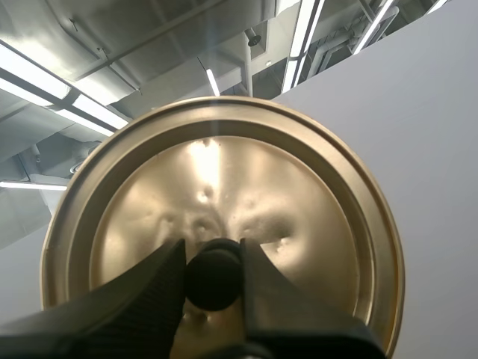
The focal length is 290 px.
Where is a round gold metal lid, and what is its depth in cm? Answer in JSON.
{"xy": [205, 170], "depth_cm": 14.8}
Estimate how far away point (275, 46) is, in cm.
307.6
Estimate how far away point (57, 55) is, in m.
1.687
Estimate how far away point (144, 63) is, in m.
2.083
